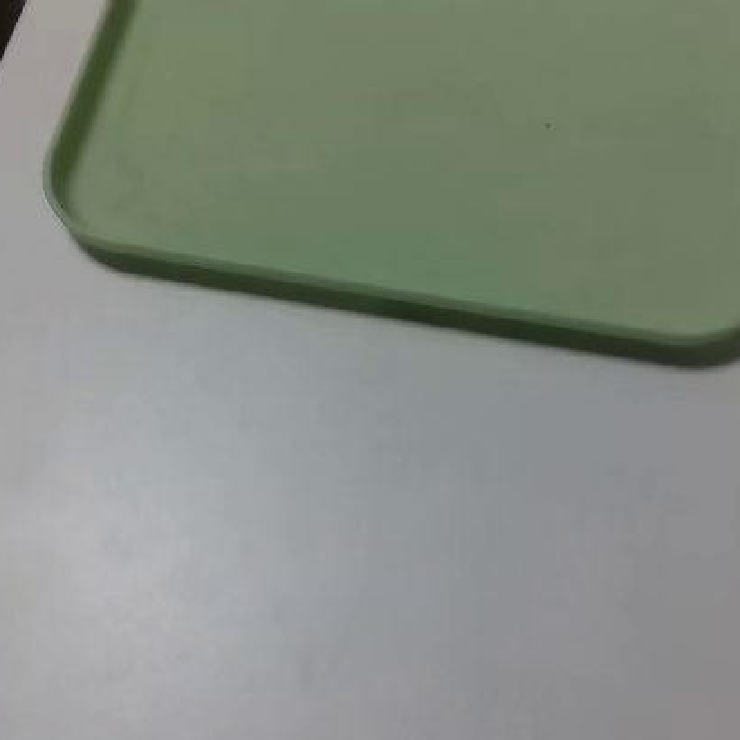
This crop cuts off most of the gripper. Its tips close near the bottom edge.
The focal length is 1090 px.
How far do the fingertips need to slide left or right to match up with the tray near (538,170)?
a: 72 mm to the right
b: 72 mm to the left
a

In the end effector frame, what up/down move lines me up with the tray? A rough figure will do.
10 mm up.

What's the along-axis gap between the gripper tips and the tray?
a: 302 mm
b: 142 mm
a

